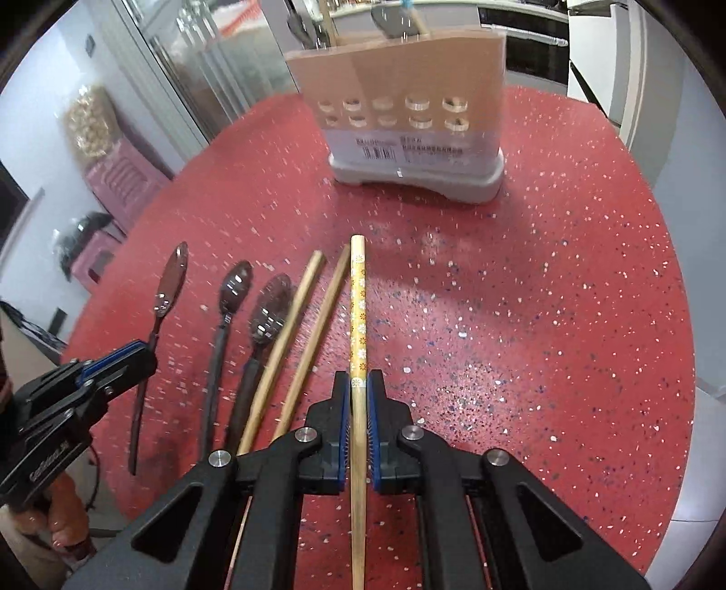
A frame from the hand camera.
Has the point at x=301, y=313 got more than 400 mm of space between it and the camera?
no
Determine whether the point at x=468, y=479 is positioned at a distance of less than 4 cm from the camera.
no
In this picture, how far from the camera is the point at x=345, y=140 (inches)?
approx. 7.5 in
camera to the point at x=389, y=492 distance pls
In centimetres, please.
approx. 6.6 cm
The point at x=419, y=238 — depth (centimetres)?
approx. 18.4 cm
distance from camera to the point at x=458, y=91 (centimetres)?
approx. 11.6 cm
